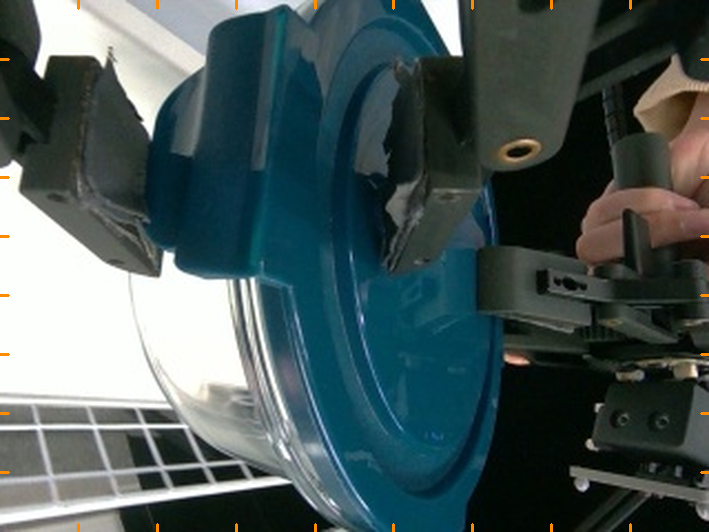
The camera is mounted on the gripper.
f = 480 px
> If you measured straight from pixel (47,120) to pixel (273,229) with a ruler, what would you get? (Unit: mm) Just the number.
36
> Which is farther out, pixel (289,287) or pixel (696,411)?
pixel (696,411)
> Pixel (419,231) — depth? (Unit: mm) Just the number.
82
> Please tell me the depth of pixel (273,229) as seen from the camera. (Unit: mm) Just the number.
72
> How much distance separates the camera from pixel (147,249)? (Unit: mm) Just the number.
89
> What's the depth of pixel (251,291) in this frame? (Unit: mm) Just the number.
79
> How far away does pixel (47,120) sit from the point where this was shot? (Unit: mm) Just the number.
65
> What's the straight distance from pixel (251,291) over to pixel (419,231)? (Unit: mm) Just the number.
30
